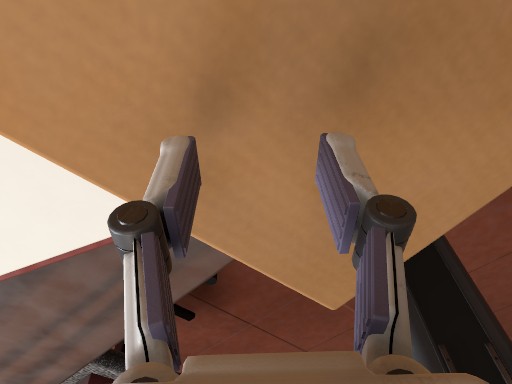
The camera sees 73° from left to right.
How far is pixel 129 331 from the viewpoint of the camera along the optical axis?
0.081 metres

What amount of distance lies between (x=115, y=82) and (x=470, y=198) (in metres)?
0.220

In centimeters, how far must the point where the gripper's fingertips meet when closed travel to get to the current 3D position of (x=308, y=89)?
5.5

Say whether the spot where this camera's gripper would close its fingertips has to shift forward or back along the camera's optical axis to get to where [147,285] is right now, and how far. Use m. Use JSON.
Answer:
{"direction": "back", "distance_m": 0.053}

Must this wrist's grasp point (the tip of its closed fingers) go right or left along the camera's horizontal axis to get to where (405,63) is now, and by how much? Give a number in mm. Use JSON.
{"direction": "right", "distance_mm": 70}

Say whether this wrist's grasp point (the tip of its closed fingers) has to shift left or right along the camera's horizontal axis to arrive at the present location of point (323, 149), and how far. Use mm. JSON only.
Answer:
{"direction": "right", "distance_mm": 25}

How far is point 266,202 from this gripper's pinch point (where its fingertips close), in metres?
0.064

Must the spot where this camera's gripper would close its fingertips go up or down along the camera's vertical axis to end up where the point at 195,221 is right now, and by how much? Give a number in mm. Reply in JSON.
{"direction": "down", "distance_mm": 23}

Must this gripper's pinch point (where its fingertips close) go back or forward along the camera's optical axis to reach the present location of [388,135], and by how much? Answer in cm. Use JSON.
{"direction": "forward", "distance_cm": 4.9}

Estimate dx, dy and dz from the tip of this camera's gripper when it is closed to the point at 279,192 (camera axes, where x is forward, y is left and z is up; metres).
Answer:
(0.060, -0.012, -0.006)

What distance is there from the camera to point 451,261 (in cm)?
77.5

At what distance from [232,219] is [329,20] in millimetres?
115

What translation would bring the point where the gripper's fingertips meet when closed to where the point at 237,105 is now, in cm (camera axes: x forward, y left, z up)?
(2.5, 1.0, 3.5)

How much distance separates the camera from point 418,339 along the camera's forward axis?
634mm

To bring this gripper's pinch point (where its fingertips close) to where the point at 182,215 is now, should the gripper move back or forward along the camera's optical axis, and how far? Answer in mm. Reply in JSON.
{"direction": "back", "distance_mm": 23}

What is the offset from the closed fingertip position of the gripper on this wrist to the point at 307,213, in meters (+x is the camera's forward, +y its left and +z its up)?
(0.072, -0.030, -0.019)

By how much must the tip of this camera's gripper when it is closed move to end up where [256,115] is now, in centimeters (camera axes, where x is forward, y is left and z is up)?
(3.0, 0.1, 3.1)

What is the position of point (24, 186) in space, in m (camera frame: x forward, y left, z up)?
(0.231, 0.156, 0.004)

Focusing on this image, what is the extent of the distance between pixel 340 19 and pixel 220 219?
4.70 inches

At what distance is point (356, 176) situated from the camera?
0.115m
